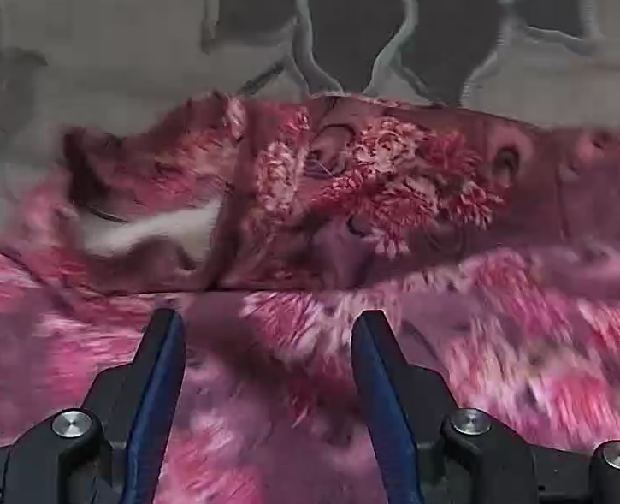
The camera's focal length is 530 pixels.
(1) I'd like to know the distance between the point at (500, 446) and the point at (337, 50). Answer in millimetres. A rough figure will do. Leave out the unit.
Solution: 163
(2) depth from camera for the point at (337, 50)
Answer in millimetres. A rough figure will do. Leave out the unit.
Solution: 195
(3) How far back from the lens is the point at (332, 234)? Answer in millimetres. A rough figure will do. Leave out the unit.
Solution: 197
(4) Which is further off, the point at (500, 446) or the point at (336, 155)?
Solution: point at (336, 155)
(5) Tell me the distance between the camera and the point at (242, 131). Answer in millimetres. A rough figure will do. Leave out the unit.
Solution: 203
